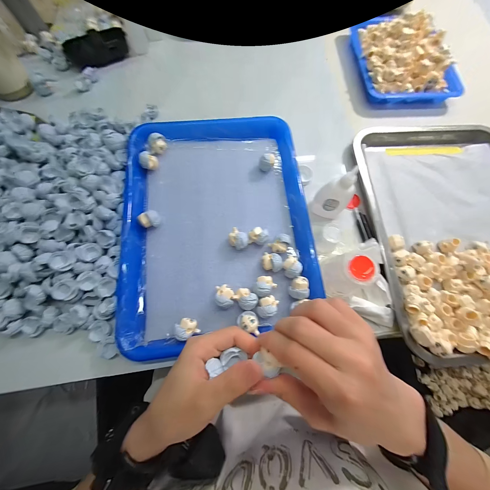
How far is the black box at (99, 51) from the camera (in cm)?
38.4
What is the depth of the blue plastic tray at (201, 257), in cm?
29.3
